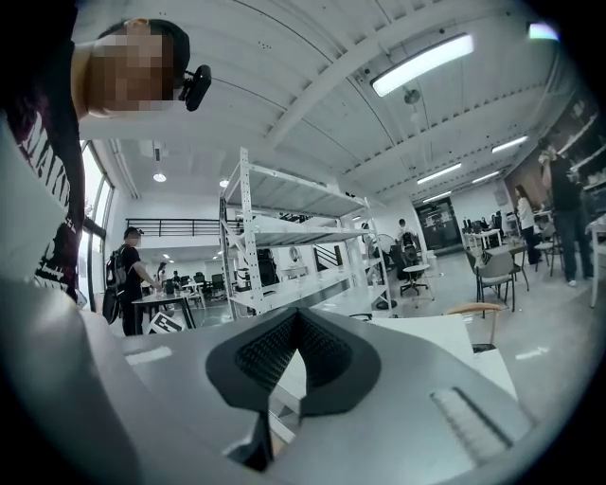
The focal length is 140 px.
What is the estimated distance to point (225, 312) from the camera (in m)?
3.062

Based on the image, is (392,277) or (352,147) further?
(392,277)

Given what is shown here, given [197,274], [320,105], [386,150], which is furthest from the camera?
[197,274]

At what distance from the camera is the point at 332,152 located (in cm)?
227.6

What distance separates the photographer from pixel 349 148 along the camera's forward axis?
2211 mm

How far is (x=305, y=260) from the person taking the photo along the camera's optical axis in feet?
15.046

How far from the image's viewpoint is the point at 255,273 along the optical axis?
694 millimetres

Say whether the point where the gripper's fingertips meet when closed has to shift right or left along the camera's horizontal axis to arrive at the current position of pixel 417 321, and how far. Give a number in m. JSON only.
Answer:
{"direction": "right", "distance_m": 0.235}

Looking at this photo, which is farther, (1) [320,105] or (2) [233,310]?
(1) [320,105]

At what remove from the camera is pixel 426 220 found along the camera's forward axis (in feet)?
13.980

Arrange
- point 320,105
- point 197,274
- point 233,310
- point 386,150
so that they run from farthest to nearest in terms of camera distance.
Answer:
point 197,274
point 386,150
point 320,105
point 233,310

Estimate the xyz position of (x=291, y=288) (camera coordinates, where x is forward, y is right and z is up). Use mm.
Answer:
(962, -80, -348)

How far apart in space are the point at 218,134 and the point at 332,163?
80.59 inches

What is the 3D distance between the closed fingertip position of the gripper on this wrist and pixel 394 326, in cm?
25.8

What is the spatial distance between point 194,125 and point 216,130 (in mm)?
270

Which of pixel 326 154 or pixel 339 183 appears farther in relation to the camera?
pixel 339 183

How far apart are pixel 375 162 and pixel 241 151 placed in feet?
9.127

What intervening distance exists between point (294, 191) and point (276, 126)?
1031 millimetres

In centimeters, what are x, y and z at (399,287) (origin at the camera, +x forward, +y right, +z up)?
(307.4, 241.1, -122.5)

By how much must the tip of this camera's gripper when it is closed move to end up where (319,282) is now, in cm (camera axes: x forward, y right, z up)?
(88.7, 12.9, -26.4)

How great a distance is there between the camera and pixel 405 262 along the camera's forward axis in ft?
9.049

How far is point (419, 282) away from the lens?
111.30 inches

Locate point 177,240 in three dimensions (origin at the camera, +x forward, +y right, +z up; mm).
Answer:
(4822, -5189, -68)

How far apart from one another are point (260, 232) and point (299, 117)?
1431mm

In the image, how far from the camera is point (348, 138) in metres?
1.982

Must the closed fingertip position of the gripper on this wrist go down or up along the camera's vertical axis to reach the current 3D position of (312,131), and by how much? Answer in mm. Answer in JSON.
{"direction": "up", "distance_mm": 1588}

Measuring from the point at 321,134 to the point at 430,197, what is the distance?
15.775 ft
